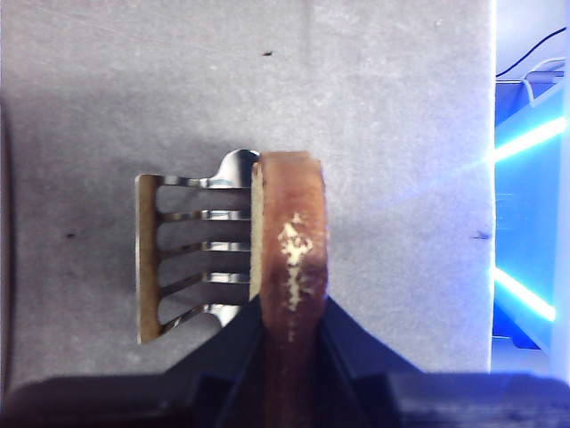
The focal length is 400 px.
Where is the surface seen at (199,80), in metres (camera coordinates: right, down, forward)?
(-0.056, -0.081, 0.245)

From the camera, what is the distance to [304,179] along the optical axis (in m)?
0.102

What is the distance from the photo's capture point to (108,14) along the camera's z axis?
249 millimetres

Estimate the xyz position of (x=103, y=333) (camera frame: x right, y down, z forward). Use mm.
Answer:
(-120, 75, 259)

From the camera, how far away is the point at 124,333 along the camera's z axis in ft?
0.845

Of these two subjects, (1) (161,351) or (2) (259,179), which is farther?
(2) (259,179)

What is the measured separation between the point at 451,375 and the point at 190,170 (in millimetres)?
208

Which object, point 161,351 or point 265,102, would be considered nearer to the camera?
point 161,351

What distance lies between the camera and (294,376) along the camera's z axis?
9.7cm

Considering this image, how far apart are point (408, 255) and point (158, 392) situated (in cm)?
19.5

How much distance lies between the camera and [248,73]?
24.1cm

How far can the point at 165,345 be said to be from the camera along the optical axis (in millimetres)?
90

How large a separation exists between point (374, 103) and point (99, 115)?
16.8 centimetres

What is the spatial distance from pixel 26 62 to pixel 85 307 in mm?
159

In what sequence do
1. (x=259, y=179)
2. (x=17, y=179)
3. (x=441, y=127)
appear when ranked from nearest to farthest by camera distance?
(x=259, y=179), (x=441, y=127), (x=17, y=179)

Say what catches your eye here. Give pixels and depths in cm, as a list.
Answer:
- crust (289, 240): 9.3 cm

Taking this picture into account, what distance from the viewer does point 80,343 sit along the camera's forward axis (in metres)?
0.261

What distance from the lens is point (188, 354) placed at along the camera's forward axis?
0.089 meters
